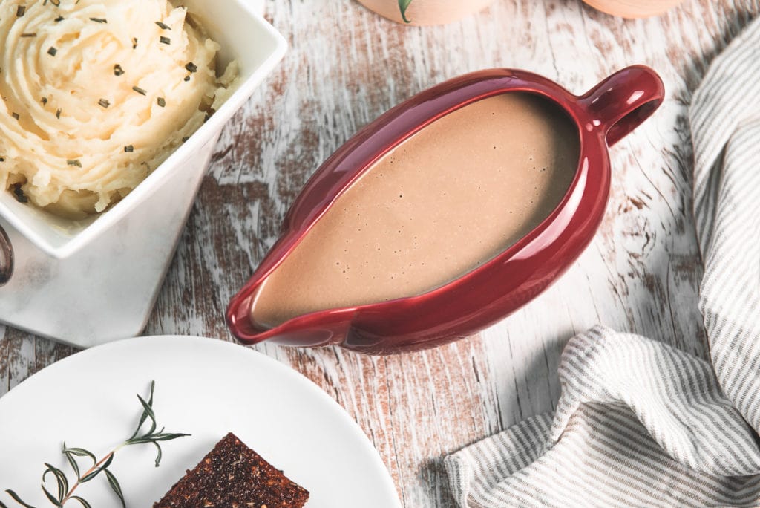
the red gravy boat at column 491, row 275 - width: 9.6 centimetres.
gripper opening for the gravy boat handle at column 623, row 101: 2.3 centimetres.
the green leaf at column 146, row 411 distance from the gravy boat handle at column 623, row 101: 24.4 centimetres.
